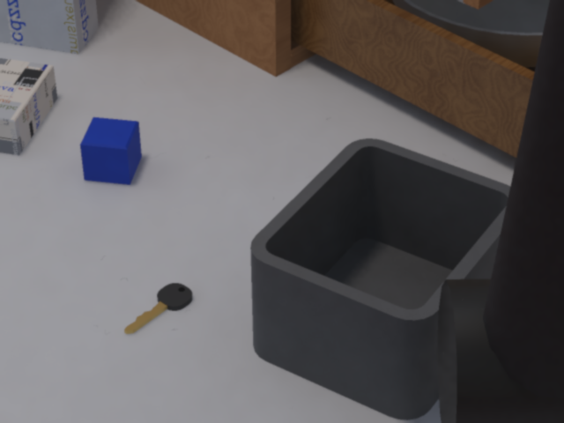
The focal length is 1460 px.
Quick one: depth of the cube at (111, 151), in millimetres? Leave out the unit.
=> 916
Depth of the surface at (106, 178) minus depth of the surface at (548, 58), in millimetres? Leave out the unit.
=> 469
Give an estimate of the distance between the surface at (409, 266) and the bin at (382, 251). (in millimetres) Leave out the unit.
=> 20
